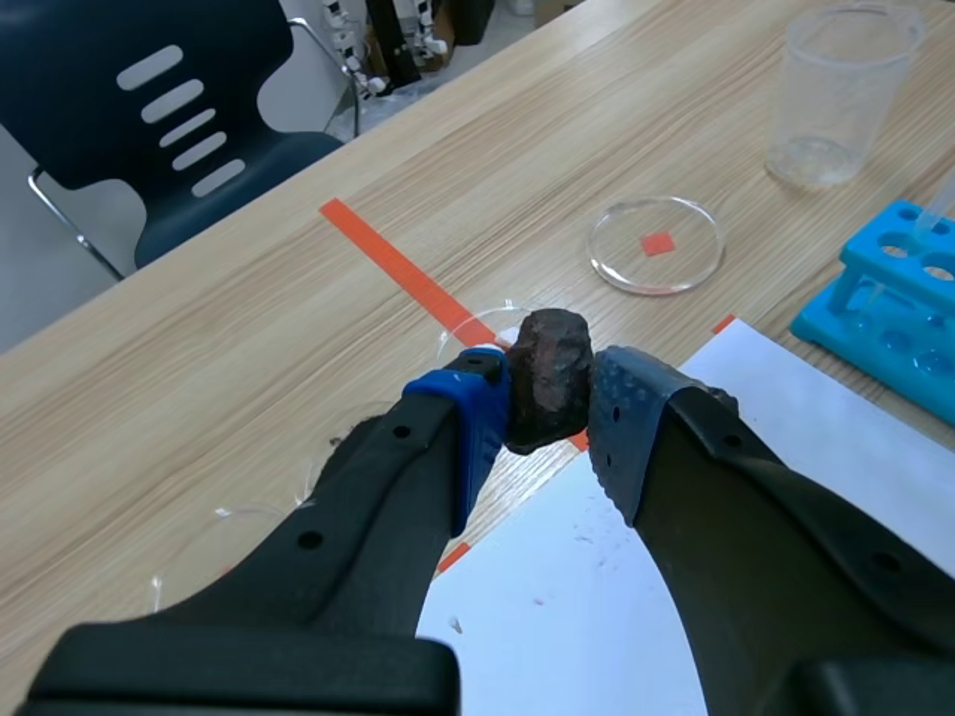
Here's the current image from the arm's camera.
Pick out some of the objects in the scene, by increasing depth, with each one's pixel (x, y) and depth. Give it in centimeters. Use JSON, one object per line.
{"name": "white paper sheet", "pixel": [561, 609], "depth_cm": 28.0}
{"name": "blue test tube rack", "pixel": [890, 313], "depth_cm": 31.4}
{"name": "clear petri dish", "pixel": [232, 534], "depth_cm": 32.8}
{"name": "clear plastic cup", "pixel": [845, 66], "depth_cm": 32.9}
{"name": "clear petri dish", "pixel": [303, 484], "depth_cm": 33.7}
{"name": "clear petri dish", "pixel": [506, 319], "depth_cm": 37.7}
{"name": "clear petri dish", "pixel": [646, 245], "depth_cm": 39.3}
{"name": "dark blue chair", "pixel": [158, 97], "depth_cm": 82.8}

